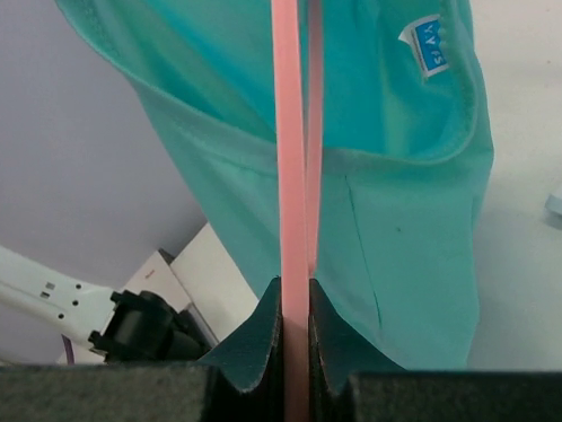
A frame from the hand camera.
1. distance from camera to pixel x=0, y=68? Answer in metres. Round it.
0.62
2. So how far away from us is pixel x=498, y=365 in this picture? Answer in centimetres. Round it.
36
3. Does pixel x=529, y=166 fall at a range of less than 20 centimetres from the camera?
No.
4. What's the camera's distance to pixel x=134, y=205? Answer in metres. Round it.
0.78
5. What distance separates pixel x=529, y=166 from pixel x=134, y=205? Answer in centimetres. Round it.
61
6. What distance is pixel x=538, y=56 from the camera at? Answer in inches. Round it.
22
